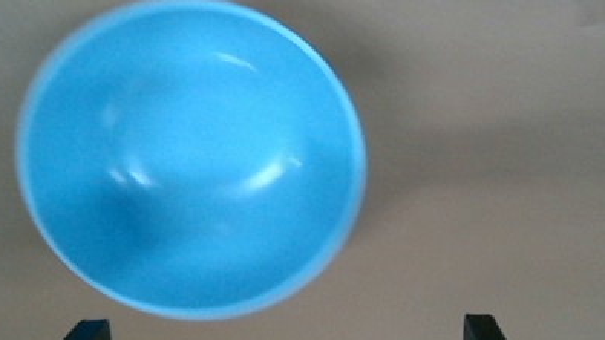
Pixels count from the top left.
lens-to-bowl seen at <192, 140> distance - 10.9 inches
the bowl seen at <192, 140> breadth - 5.3 inches
